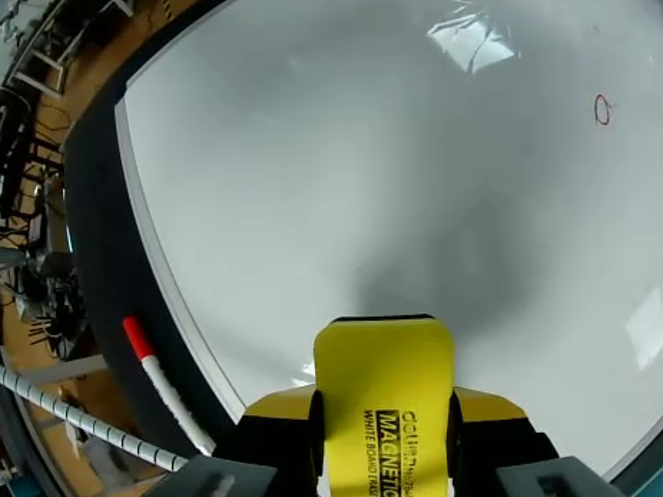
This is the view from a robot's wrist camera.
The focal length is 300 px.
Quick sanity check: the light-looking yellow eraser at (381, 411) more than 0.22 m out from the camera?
No
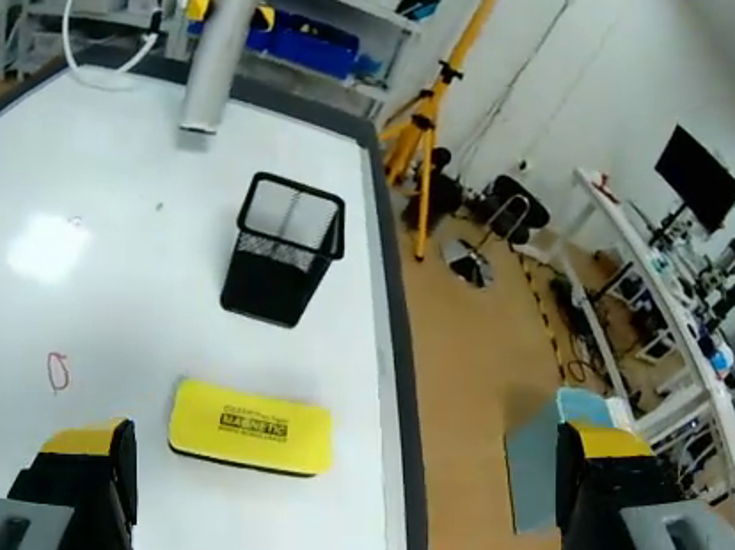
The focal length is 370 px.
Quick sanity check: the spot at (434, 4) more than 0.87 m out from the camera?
Yes
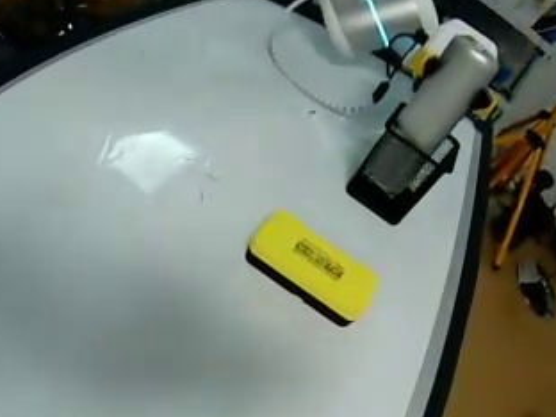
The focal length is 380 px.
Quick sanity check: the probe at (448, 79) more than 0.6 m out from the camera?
No
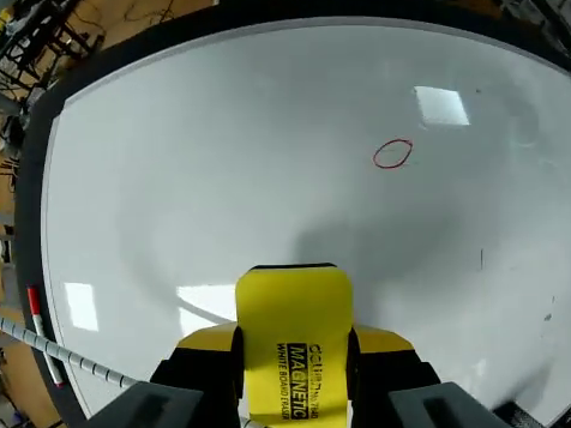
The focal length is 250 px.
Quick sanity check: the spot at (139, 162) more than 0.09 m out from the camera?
Yes
